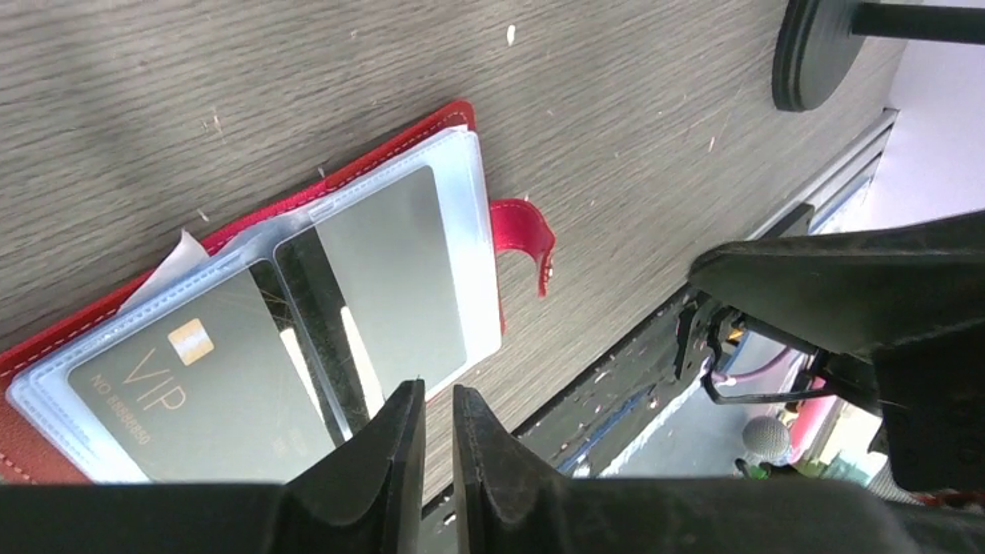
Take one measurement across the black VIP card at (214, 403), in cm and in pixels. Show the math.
Physical span ≈ 5.2 cm
Opposite edges: (127, 453), (302, 354)
Apparent span = √((302 − 127)² + (453 − 354)²) = 201 px
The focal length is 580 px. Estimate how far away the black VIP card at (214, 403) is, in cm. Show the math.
Depth = focal length × physical span / apparent span = 580 × 5.2 / 201 = 15.0 cm
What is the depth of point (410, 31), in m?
0.161
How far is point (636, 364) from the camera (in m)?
0.382
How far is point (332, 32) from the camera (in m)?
0.145
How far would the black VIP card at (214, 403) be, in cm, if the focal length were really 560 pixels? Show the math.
Depth = focal length × physical span / apparent span = 560 × 5.2 / 201 = 14.5 cm
